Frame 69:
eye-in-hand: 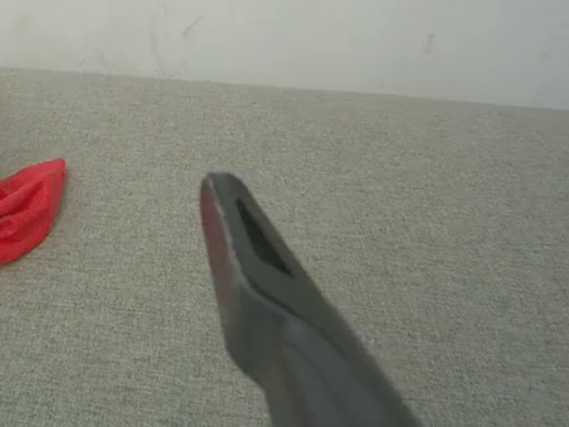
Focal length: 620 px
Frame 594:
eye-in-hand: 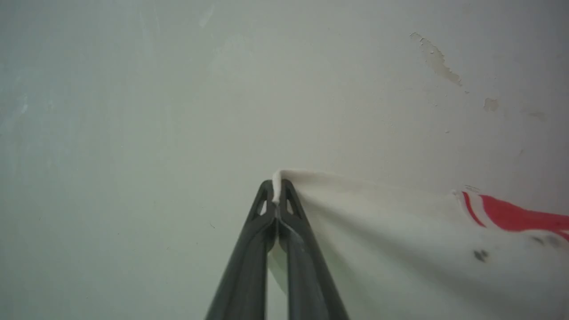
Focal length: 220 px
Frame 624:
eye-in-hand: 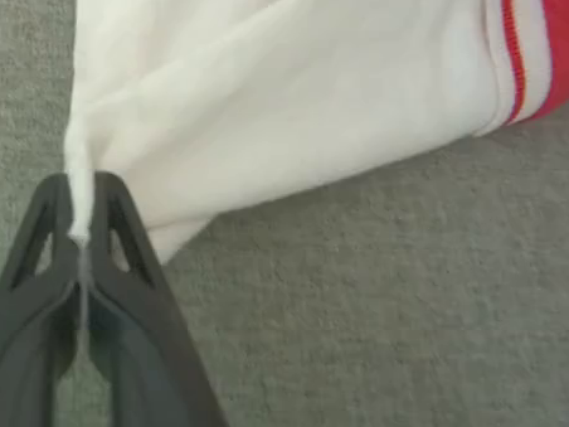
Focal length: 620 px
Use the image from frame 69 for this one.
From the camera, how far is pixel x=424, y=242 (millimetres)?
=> about 350 mm
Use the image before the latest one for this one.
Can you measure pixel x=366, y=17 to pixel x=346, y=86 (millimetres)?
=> about 116 mm
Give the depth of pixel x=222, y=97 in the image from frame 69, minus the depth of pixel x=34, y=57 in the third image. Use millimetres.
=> 327 mm
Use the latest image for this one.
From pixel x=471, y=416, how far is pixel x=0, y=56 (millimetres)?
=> about 129 mm
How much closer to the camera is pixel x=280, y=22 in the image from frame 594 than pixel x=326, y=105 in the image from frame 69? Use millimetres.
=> 120 mm
